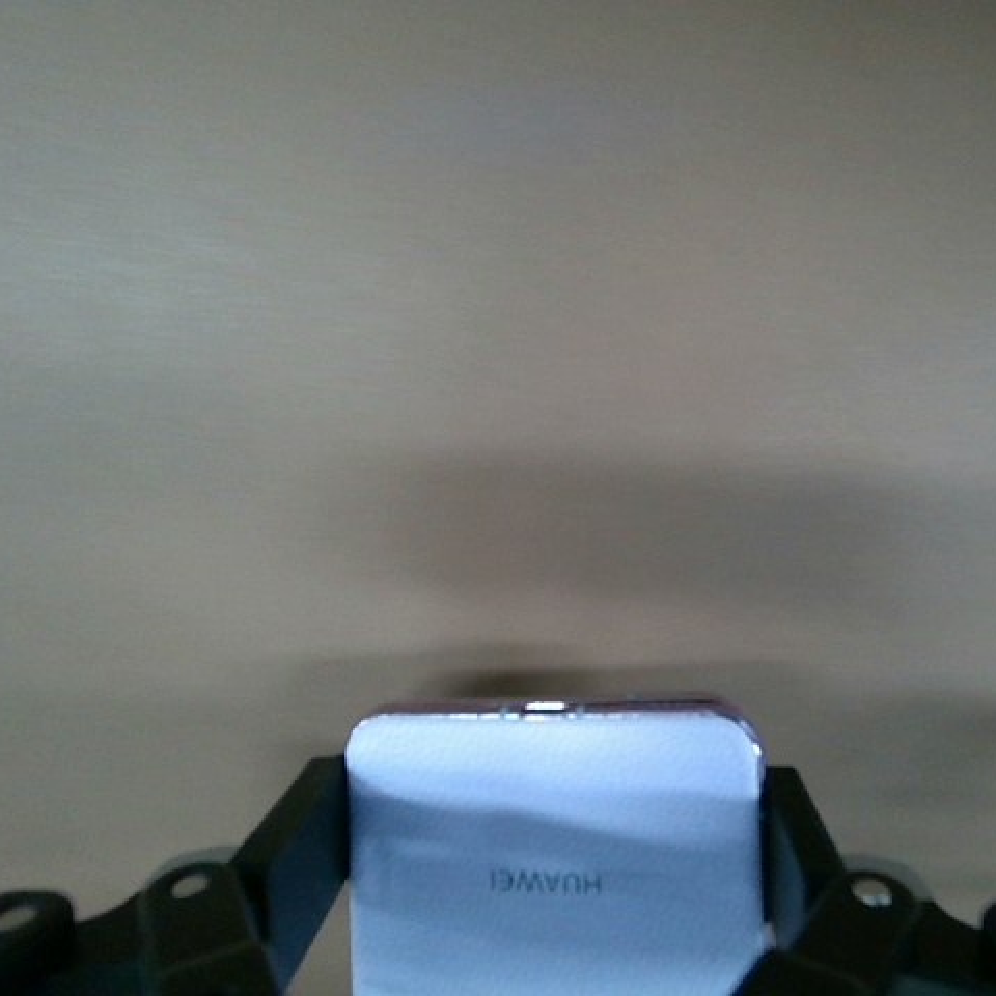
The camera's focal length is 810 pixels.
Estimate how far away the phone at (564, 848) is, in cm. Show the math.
Real size ≈ 7.2 cm
Edges: (350, 851), (759, 846)
Size in pixels = √((759 - 350)² + (851 - 846)²) = 409 px
Distance = focal length · real size / size in pixels = 810 · 7.2 / 409 = 14.3 cm
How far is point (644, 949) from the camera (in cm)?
13.6
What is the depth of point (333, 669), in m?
0.183
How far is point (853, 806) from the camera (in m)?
0.205
